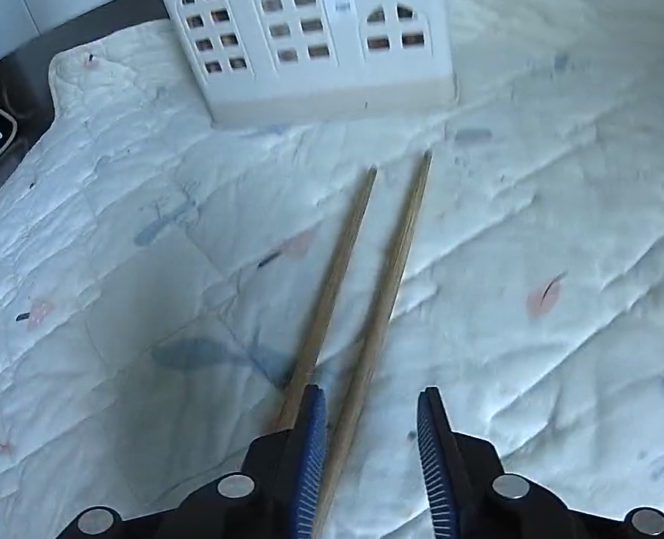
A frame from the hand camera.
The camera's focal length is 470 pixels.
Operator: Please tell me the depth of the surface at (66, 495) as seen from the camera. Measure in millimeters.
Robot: 171 mm
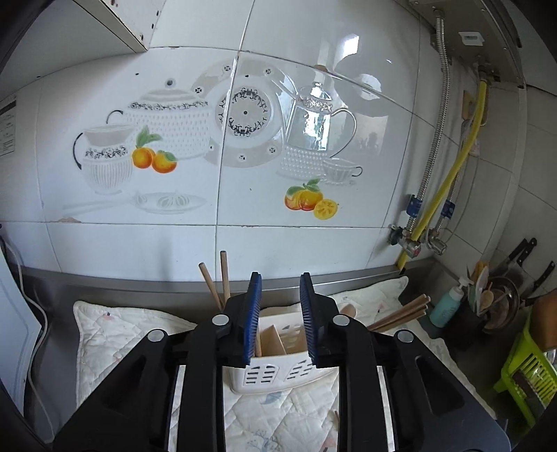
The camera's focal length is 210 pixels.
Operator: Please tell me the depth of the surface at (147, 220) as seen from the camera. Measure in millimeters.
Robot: 268 mm
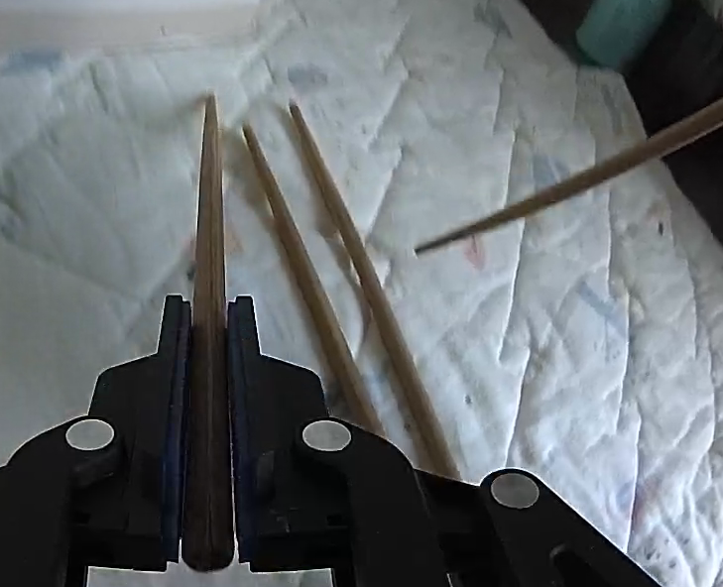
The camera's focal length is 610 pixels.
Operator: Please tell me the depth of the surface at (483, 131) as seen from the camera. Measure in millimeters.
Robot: 351 mm
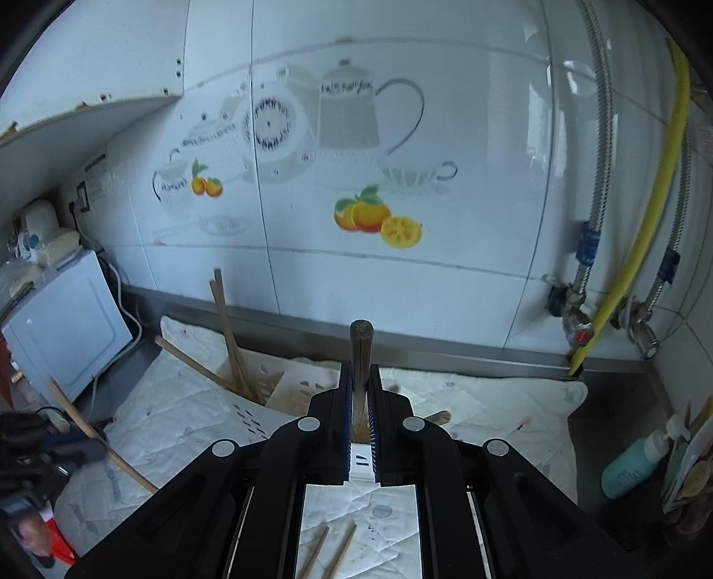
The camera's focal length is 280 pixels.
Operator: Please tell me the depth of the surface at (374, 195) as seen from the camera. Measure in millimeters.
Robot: 277 mm
